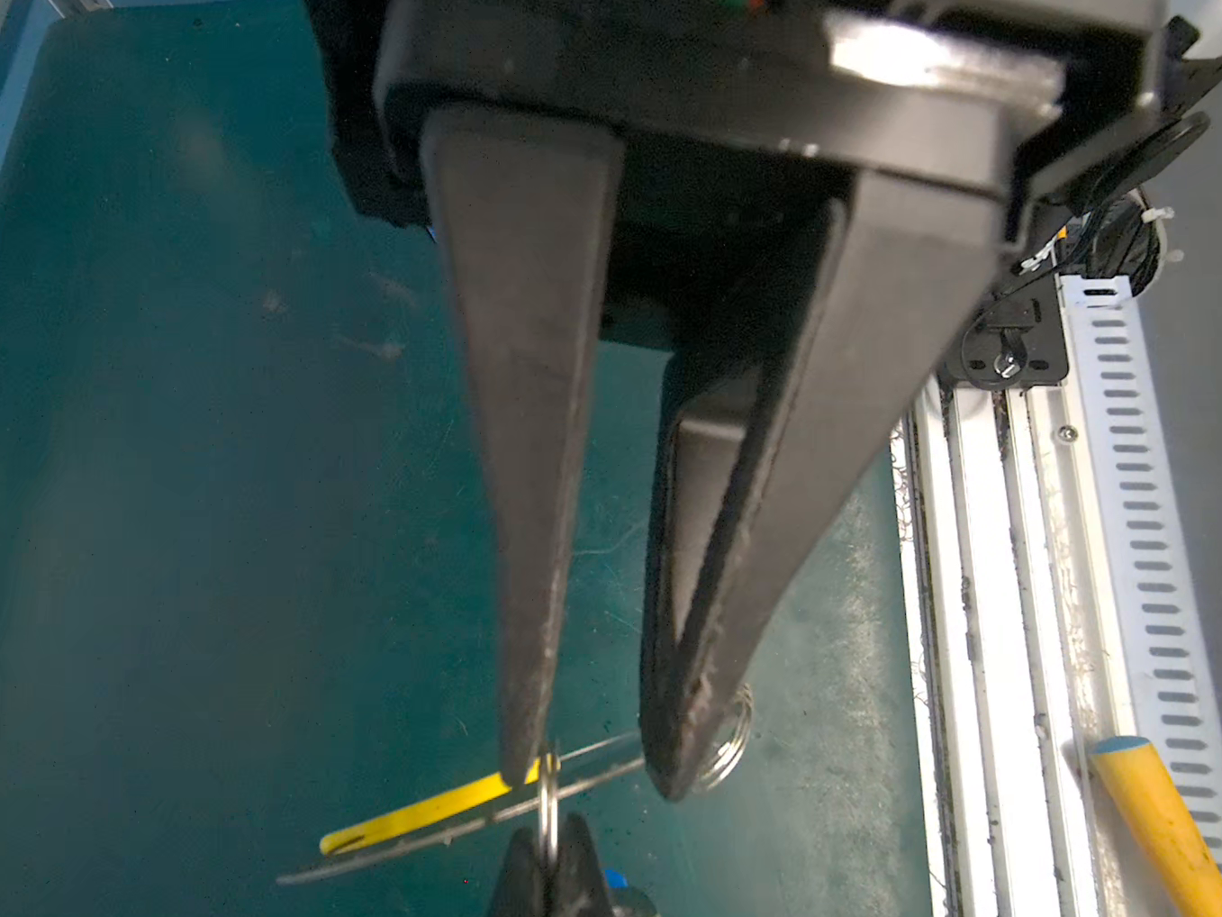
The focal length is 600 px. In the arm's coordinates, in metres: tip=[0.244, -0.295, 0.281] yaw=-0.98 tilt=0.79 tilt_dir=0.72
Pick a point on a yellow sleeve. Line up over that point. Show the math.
Yellow sleeve: at (429, 808)
Spot straight below the gripper: (606, 730)
Error right in the image ≈ -0.101 m
Error up in the image ≈ -0.039 m
Image right, in the arm's axes = (cos(yaw), sin(yaw)) = (cos(-0.98), sin(-0.98)) = (0.557, -0.830)
Image up, in the arm's axes = (-sin(yaw), cos(yaw)) = (0.830, 0.557)
Move = error right * image right + error up * image up = -0.101 * (0.557, -0.830) + (-0.039) * (0.830, 0.557) = (-0.089, 0.062) m
Target = tip + move = (0.244, -0.295) + (-0.089, 0.062) = (0.155, -0.233) m
Distance to move = sqrt((-0.089)^2 + 0.062^2) = 0.108 m
Lined up to begin with (within 0.02 m)? 0.108 >= 0.02, so no
